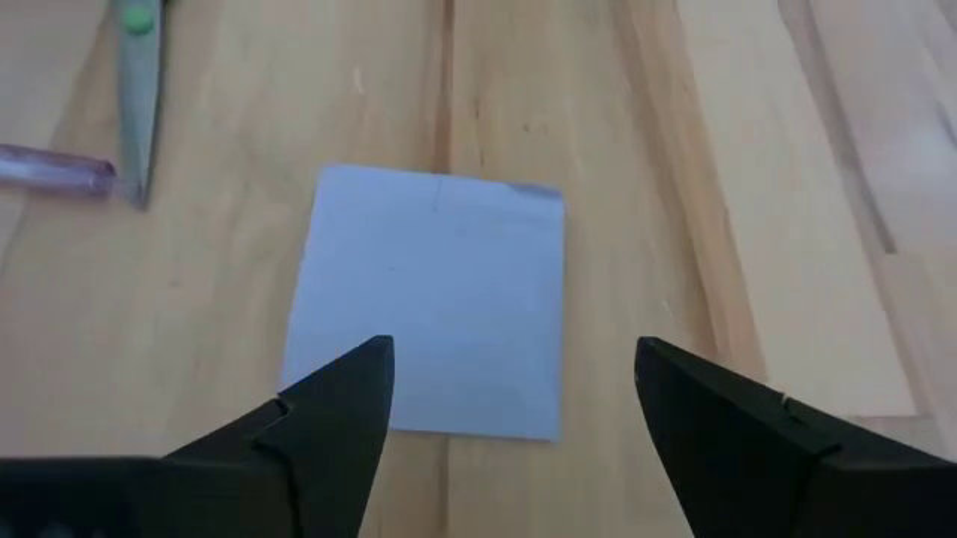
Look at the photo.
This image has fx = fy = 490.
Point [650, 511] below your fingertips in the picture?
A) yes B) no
A

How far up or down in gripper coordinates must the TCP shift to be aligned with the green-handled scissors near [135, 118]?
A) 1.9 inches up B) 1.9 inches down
A

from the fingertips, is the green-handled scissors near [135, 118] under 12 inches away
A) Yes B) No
A

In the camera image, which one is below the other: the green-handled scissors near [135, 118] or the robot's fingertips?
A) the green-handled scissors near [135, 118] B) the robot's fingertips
B

